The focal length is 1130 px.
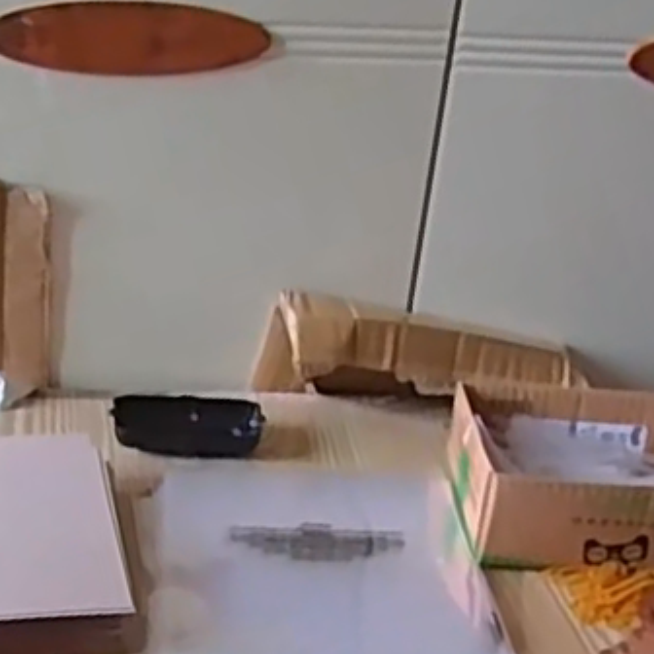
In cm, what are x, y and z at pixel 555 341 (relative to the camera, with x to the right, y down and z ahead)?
(19.2, 1.3, 97.9)

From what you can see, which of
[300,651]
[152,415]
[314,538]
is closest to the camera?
[300,651]

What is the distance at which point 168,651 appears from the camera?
635mm

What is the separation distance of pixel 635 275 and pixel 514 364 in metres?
0.139

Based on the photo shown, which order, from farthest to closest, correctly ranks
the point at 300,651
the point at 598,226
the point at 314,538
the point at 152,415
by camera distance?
1. the point at 598,226
2. the point at 152,415
3. the point at 314,538
4. the point at 300,651

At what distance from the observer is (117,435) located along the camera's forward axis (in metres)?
0.810

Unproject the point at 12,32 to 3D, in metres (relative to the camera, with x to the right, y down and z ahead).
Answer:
(-0.219, -0.205, 0.780)

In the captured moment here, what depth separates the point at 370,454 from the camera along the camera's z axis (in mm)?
887

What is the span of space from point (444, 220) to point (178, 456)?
28.8 centimetres

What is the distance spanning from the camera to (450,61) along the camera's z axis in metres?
0.848

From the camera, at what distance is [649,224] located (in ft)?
3.102

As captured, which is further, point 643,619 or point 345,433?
point 345,433

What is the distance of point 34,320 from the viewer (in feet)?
2.847

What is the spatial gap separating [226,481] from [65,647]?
0.192 metres

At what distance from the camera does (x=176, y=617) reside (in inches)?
25.90

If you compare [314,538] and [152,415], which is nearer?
[314,538]

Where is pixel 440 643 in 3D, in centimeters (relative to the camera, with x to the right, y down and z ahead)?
(6.8, 19.0, 67.5)

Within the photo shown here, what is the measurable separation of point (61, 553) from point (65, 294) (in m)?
0.279

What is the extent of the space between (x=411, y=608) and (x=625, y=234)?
1.309 feet

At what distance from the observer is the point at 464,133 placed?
0.878 m

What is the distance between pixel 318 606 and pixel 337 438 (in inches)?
8.41

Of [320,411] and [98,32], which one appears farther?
[320,411]

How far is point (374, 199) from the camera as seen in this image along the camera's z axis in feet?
2.962
